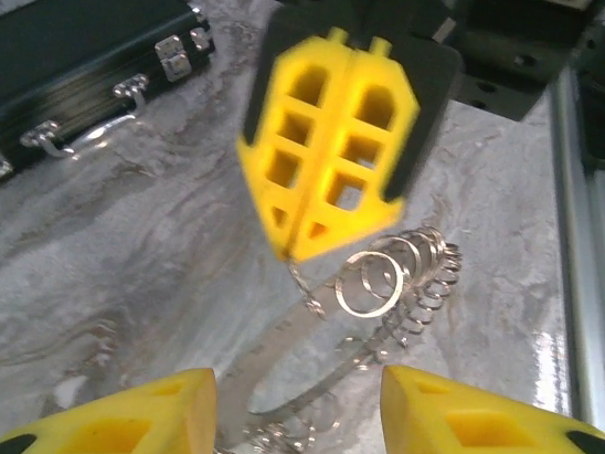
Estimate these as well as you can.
Compared to the surface at (471, 402), how much farther from the lens is the surface at (248, 238)? Give it in inches. Leave out the unit.
=> 10.1
Depth to the surface at (237, 280), please. Give it in inches. Leave out the unit.
=> 12.2
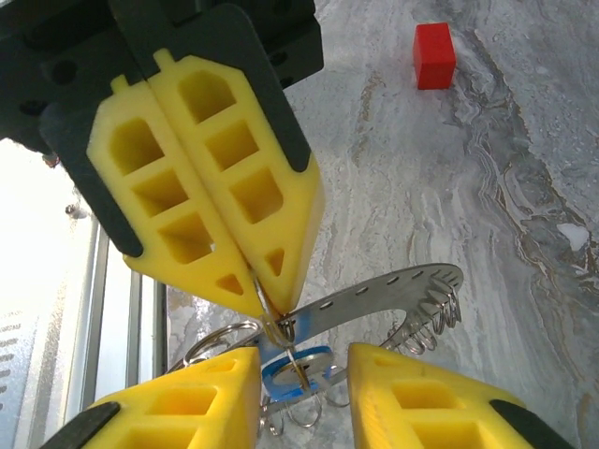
Compared to the surface at (33, 415), how much farther from the lens is the surface at (562, 185)? Give it in inches. Leave out the unit.
=> 1.6
Depth to the surface at (536, 137), please. Give it in inches. Leave out the unit.
=> 11.8
